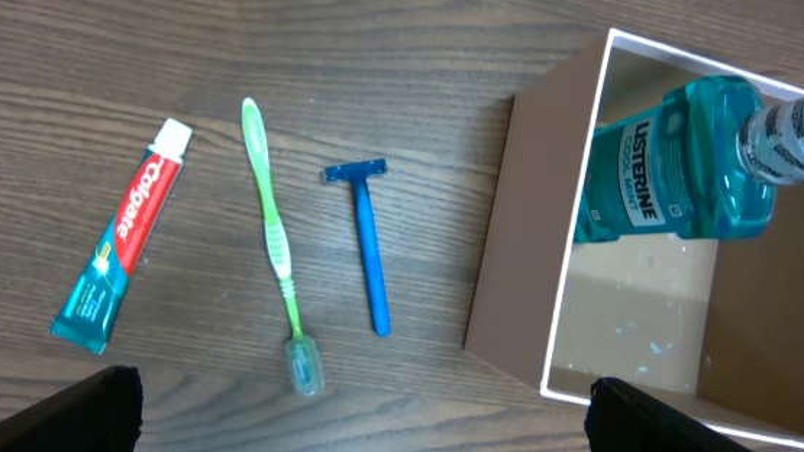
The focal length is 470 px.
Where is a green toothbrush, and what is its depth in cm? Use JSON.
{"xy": [300, 348], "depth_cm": 28.2}
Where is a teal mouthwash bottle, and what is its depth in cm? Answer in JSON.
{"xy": [694, 161], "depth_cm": 20.6}
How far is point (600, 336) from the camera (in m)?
0.332
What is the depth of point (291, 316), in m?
0.297
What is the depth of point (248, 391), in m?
0.295
